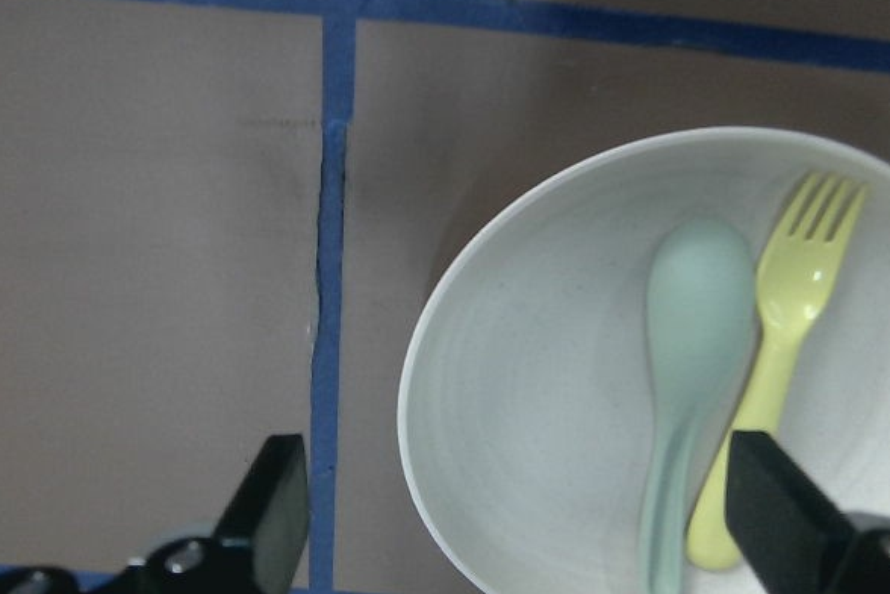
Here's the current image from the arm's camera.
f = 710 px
How far vertically does the fork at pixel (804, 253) sit from the gripper's forward line, in the gripper's own frame? In the tool frame, the up-or-down offset from the tool line to the fork is 1.3 inches up.
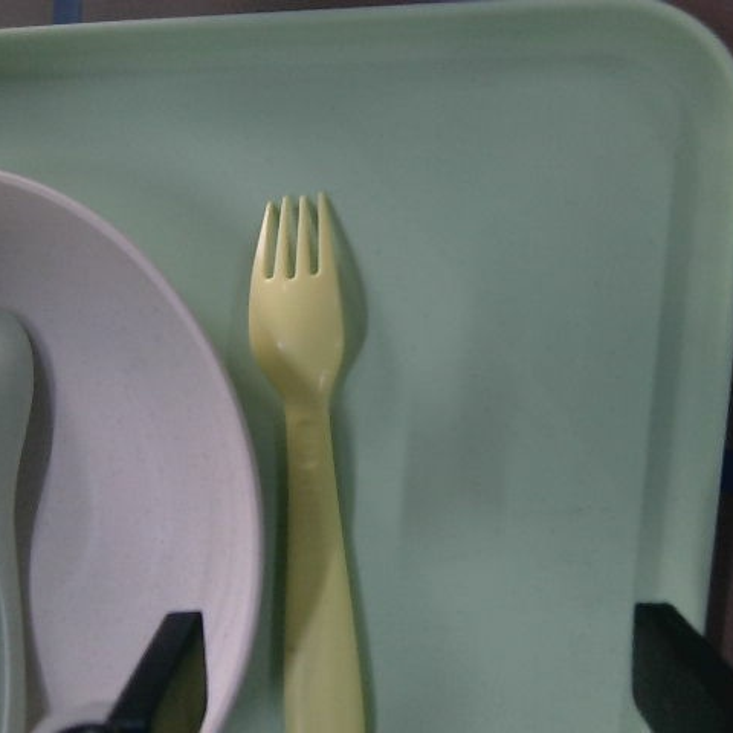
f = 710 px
How far vertically does the plate at pixel (139, 500) sit from the gripper's forward line, in the gripper's own frame? In the tool frame, the up-or-down offset from the tool line to the plate at pixel (139, 500) is 0.6 inches up.
